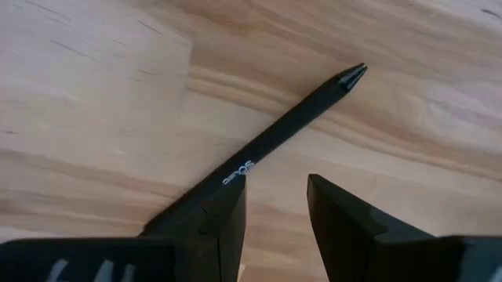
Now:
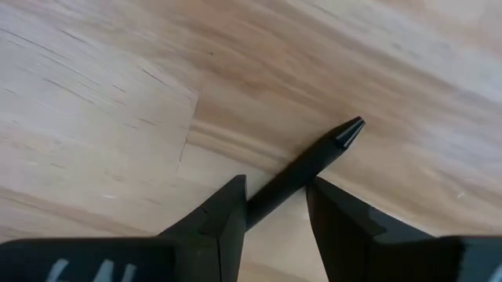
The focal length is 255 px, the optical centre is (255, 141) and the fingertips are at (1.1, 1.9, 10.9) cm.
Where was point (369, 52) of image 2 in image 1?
out of view
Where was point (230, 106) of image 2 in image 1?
[226, 49]
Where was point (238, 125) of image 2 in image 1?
[237, 69]
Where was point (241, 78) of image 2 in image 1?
[231, 21]
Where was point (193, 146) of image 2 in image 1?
[193, 93]
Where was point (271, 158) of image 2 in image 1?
[274, 100]
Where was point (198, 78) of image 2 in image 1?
[190, 25]
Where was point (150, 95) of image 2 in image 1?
[148, 46]
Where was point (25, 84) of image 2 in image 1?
[28, 45]
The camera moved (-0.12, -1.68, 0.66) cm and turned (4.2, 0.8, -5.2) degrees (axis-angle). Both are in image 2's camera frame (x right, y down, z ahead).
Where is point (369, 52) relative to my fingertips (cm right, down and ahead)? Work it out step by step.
Match in image 1: out of view, so can't triangulate
Depth ≈ 9.1 cm
Right of the camera = (x − centre x) × depth / focal length = (369 − 255) × 9.1 / 255 = 4.1 cm
Down from the camera = (y − centre y) × depth / focal length = (52 − 141) × 9.1 / 255 = -3.2 cm
Offset = (right, down, depth) − fingertips = (4.1, -3.2, 9.1) − (1.1, 1.9, 10.9) = (3.0, -5.1, -1.8) cm
Between the fingers? no
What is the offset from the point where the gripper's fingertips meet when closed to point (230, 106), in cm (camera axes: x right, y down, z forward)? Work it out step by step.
Match in image 1: (226, 49)
Lens distortion: small
With the camera's turn undone = (226, 49) rotated by (-4.2, -0.8, 5.2) degrees = (231, 67)
Disparity in y = 67 − 106 = -39 px
Pixels from centre = 67 − 141 = -74 px
Depth = (focal length × move down − pixels from centre × move ahead) / disparity = (255 × (-1.68) − (-74) × 0.66) / (-39) = (-428.4 − (-48.84)) / (-39) = -379.56 / (-39) = 9.7 cm
Right of the camera = (x − centre x) × depth / focal length = (230 − 255) × 9.7 / 255 = -1.0 cm
Down from the camera = (y − centre y) × depth / focal length = (106 − 141) × 9.7 / 255 = -1.3 cm
Offset = (right, down, depth) − fingertips = (-1.0, -1.3, 9.7) − (1.1, 1.9, 10.9) = (-2.1, -3.2, -1.2) cm
Between the fingers? no
